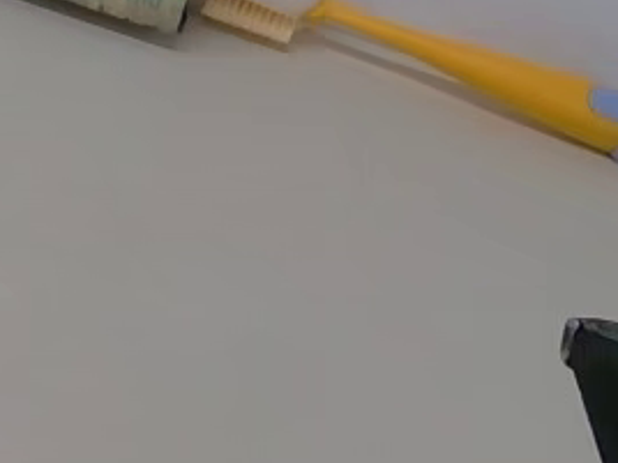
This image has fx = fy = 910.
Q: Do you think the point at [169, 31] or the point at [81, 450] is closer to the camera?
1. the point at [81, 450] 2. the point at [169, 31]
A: 1
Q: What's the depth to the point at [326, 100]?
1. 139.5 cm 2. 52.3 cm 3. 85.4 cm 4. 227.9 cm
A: 2
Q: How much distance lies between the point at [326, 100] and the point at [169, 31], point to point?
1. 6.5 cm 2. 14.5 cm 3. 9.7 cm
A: 3
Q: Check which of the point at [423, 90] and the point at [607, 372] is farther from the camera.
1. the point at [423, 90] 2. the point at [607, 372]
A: 1
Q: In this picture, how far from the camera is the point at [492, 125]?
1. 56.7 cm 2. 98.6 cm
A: 1
